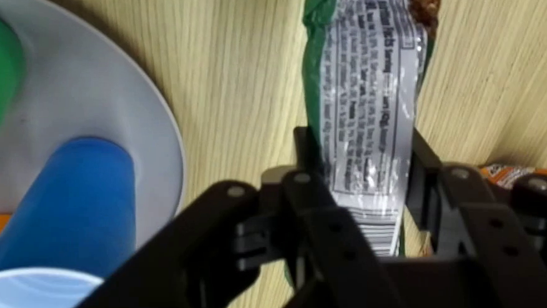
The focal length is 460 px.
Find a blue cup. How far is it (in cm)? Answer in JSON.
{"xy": [62, 200], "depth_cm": 24.4}
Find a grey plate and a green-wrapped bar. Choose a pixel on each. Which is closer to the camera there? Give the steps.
Grey plate: at (74, 69), depth ≈ 28.3 cm
Green-wrapped bar: at (364, 74), depth ≈ 12.9 cm
Compare the depths: 12.9 < 28.3
Closer to the camera: green-wrapped bar
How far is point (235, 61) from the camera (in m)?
0.297
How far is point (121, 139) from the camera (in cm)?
31.5
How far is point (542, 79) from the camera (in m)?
0.326
